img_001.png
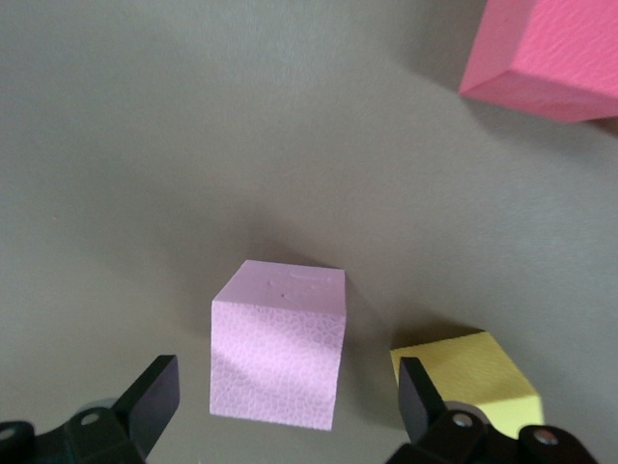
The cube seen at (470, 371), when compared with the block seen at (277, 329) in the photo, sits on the right.
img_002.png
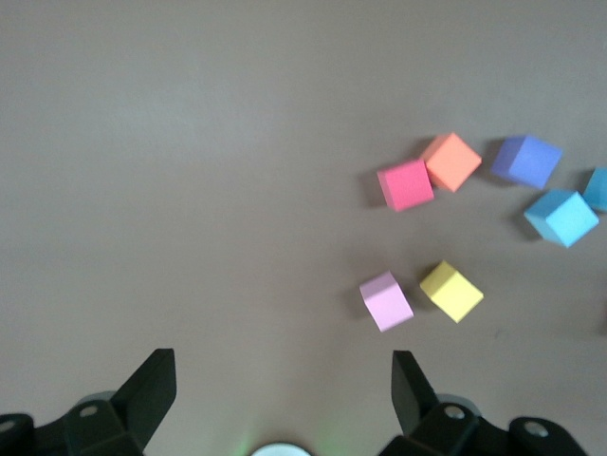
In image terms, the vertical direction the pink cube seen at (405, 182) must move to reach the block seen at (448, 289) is down.
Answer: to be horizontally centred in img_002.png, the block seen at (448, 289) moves left.
